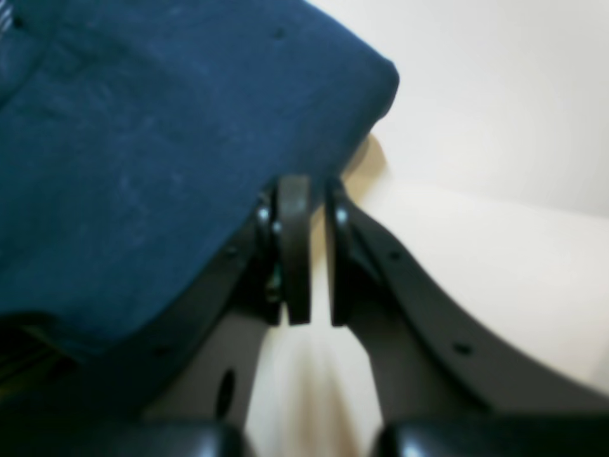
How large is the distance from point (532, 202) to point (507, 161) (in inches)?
1.28

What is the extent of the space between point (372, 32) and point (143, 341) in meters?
0.211

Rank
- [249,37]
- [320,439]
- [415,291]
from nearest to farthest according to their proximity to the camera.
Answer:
[415,291] → [249,37] → [320,439]

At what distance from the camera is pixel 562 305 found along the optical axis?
0.224 meters

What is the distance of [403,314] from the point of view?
0.215 feet

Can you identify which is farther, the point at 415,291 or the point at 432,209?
the point at 432,209

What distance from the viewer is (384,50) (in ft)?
0.679

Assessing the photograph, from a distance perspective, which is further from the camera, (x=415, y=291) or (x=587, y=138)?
(x=587, y=138)

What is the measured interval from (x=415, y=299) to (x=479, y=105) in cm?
19.8

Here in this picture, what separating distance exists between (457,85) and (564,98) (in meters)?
0.082

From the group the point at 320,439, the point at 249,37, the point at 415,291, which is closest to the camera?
the point at 415,291

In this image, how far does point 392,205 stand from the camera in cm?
20.4

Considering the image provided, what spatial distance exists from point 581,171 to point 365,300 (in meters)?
0.234

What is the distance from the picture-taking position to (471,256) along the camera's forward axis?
0.699 ft

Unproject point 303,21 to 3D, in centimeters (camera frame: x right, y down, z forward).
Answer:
(0.0, -8.5, 14.3)

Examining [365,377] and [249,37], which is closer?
[249,37]

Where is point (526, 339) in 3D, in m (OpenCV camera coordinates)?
(0.143, 0.071, 0.218)

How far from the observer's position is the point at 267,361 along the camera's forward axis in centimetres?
18.7

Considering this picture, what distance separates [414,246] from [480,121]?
0.092m

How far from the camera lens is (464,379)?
50 mm

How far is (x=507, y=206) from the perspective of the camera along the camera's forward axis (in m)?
0.220

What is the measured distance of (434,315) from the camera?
2.52 inches

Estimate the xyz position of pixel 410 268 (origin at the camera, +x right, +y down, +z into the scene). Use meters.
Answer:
(0.024, 0.009, 0.078)
